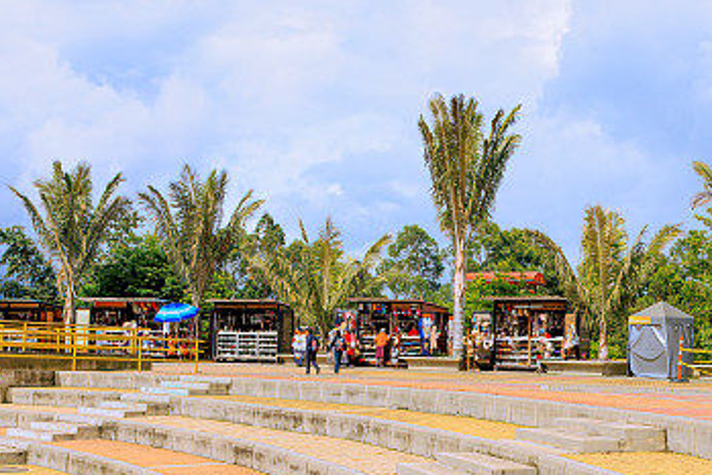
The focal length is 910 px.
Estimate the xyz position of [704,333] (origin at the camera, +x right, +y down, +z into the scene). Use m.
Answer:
(12.86, 3.54, 32.03)

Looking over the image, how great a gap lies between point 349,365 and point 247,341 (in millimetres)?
4996

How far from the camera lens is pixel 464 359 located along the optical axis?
100 feet

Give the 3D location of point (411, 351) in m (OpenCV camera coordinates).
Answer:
(2.24, 4.55, 35.71)

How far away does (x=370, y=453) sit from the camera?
1256cm

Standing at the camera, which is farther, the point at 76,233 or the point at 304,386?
the point at 76,233

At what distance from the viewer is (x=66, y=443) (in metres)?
17.4

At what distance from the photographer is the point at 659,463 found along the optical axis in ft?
31.2

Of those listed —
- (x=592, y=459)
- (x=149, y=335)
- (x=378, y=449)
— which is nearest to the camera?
(x=592, y=459)

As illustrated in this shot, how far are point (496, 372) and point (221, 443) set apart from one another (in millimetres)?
16259

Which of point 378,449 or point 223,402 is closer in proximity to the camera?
point 378,449

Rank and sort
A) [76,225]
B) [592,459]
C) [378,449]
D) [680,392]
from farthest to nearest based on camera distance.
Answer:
[76,225] → [680,392] → [378,449] → [592,459]

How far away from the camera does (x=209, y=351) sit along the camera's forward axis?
120ft

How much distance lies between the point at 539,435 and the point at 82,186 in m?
31.2

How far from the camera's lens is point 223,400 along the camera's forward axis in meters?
19.4

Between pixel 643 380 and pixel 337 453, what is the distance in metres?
14.7

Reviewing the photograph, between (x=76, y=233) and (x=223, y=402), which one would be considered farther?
(x=76, y=233)

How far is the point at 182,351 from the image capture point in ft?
115

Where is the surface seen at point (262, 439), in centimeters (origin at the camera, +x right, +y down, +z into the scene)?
(-145, 323, 1458)

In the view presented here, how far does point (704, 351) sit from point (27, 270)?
56714 millimetres

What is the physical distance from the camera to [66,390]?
23.4 m

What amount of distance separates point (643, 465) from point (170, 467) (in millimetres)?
7240

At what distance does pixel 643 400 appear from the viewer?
50.6ft
